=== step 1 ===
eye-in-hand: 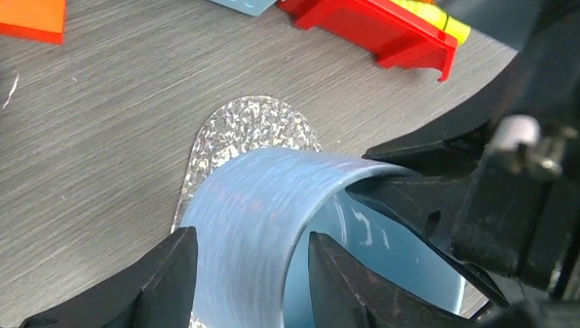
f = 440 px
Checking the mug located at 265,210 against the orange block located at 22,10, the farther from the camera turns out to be the orange block.
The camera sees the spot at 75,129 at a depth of 0.308 m.
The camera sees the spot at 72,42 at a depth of 0.311 m.
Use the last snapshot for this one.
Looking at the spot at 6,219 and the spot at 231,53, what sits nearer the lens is the spot at 6,219.
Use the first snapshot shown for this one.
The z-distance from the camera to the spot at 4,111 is 0.289 m.
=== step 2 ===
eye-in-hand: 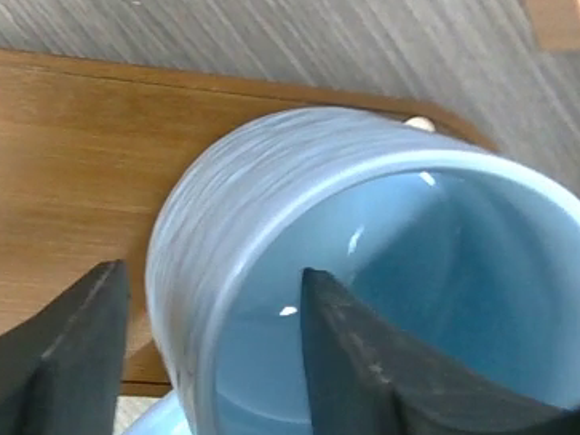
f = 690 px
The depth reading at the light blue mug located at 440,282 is 0.205 m.
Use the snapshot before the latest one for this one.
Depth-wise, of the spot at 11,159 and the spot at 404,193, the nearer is the spot at 404,193.
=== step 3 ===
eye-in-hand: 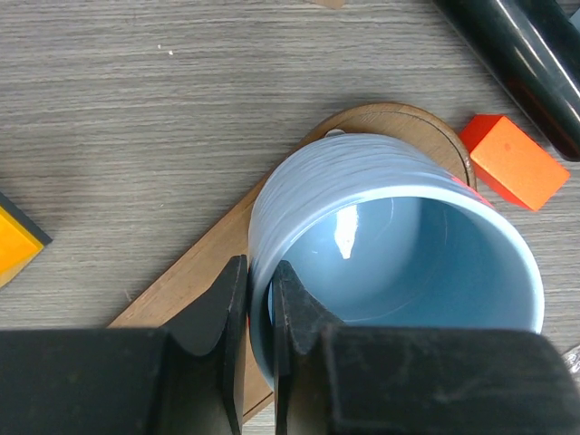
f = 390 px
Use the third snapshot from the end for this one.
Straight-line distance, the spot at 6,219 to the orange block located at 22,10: 0.139 m.
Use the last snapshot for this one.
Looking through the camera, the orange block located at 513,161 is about 0.204 m away.
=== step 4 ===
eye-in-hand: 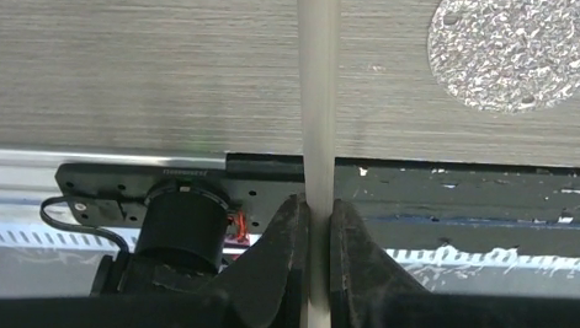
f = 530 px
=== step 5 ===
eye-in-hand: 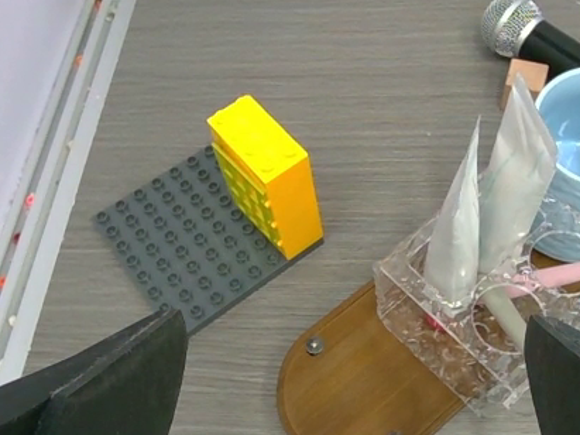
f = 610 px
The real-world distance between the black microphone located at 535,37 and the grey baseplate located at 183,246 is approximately 0.323 m.
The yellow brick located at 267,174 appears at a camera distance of 0.363 m.
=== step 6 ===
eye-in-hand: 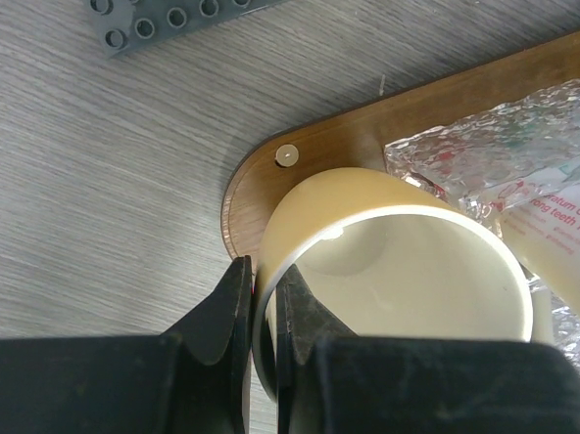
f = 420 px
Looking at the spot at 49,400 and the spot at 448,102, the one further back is the spot at 448,102.
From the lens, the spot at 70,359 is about 0.032 m away.
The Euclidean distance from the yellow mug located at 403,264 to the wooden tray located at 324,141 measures 0.073 m.
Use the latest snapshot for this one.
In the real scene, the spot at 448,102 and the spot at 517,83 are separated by 0.036 m, point to point.
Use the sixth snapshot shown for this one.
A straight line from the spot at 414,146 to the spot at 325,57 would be 0.068 m long.
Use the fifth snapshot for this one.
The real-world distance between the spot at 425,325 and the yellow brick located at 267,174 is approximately 0.126 m.
